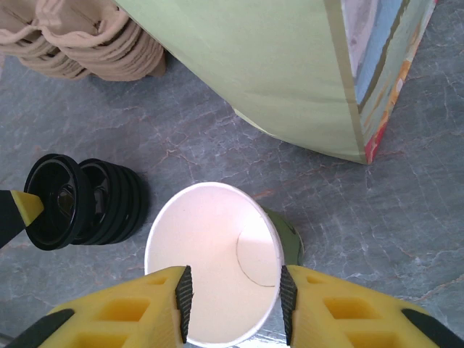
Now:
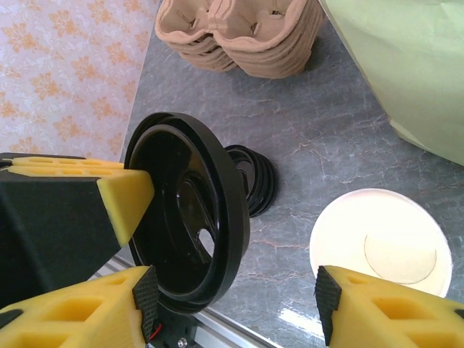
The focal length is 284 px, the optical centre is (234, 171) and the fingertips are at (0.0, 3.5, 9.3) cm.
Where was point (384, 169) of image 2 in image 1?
[248, 165]
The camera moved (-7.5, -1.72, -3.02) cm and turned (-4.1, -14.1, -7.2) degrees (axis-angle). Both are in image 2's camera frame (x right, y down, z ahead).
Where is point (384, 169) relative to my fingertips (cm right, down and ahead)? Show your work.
Same point in image 1: (248, 165)
Lens distortion: small
With the camera's turn undone = (248, 165) rotated by (4.1, 14.1, 7.2) degrees = (322, 150)
Shift in x = 322 − 384 = -62 px
Pixels from centre = 322 − 234 = 88 px
Depth = (focal length × move right − pixels from centre × move ahead) ÷ shift = (284 × (-7.5) − 88 × (-3.02)) ÷ (-62) = (-2130 − (-265.76)) ÷ (-62) = -1864.24 ÷ (-62) = 30.1 cm
Right of the camera = (x − centre x) × depth ÷ focal length = (384 − 234) × 30.1 ÷ 284 = 15.9 cm
Down from the camera = (y − centre y) × depth ÷ focal length = (169 − 171) × 30.1 ÷ 284 = -0.2 cm
Offset = (right, down, depth) − fingertips = (15.9, -0.2, 30.1) − (0.0, 3.5, 9.3) = (15.9, -3.7, 20.8) cm
Would the fingertips close on that exact spot? no
